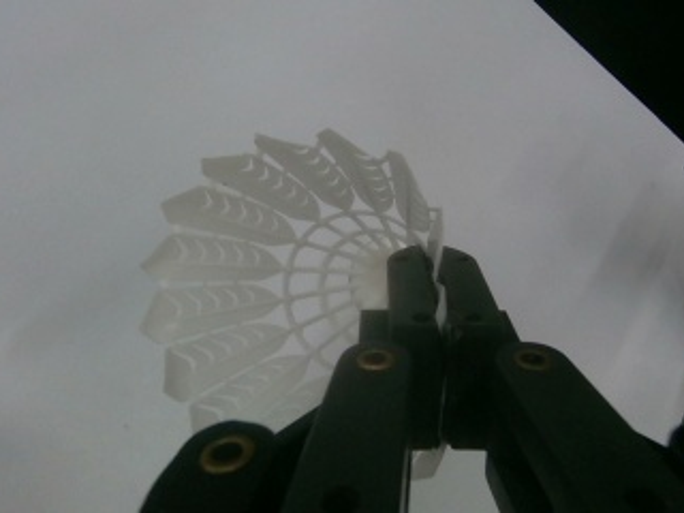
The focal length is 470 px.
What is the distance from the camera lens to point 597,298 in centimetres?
32.6

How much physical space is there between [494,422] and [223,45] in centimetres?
31.1

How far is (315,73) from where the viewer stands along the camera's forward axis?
32.9 centimetres

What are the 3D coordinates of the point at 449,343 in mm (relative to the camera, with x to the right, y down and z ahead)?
(19, 15, 80)

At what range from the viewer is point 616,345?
1.035ft

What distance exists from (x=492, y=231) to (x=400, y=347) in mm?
267

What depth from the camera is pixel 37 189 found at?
0.248 m

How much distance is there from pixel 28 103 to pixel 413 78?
247mm

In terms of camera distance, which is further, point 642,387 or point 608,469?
point 642,387

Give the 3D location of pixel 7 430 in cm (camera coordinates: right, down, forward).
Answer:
(-14.1, 7.4, 20.8)

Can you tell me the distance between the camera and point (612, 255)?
34.6 centimetres

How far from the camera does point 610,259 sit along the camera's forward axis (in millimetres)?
344

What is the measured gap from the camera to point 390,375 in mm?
69

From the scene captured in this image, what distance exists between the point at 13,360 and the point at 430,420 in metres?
0.212

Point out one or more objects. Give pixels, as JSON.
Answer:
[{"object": "white plastic shuttlecock", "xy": [283, 289]}]

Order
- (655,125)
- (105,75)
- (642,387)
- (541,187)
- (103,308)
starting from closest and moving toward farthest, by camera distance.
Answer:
1. (103,308)
2. (105,75)
3. (642,387)
4. (541,187)
5. (655,125)

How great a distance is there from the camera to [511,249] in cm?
32.1

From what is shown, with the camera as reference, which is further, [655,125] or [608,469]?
[655,125]
